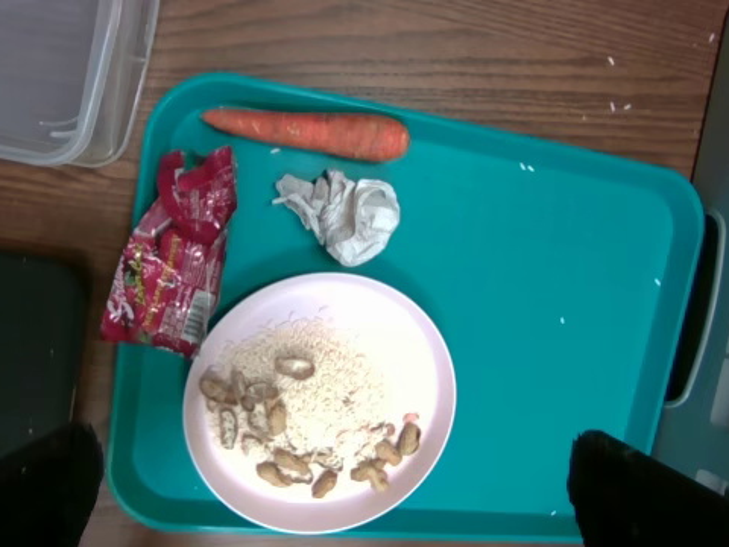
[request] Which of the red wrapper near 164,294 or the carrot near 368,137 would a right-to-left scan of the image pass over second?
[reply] the red wrapper
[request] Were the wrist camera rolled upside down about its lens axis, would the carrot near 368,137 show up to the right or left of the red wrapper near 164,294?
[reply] left
